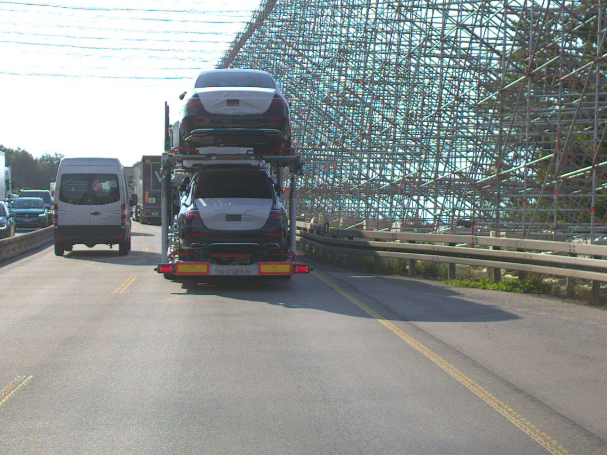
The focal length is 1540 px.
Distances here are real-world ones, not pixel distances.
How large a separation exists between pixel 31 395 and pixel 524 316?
388 inches

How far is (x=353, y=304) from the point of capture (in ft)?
74.6

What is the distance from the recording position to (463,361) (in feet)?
48.1

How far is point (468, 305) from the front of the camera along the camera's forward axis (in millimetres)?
22246

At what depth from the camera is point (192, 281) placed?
28462 mm

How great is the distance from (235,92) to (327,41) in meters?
53.2

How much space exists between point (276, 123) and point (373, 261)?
1133 centimetres

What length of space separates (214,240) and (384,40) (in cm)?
4111

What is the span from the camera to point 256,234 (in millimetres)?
26854

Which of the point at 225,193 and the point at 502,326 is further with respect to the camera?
the point at 225,193

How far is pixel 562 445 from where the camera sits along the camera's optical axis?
9.71 metres

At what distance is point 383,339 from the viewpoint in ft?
55.5

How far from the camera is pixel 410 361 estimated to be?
1468cm

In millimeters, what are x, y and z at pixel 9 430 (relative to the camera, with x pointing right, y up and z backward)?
(-1931, -1323, -10081)

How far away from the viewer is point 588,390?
12.5 meters

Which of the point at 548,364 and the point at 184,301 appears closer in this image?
the point at 548,364

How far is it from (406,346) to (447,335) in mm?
1387

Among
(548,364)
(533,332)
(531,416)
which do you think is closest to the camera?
(531,416)

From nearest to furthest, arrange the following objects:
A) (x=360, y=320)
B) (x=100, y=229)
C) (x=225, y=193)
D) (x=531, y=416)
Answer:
1. (x=531, y=416)
2. (x=360, y=320)
3. (x=225, y=193)
4. (x=100, y=229)

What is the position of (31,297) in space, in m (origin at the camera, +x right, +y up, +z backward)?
(-4.17, -1.06, -23.50)

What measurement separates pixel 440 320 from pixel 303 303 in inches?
142

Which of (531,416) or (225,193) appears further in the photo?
(225,193)

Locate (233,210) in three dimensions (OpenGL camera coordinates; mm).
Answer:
(-1140, 268, -25052)
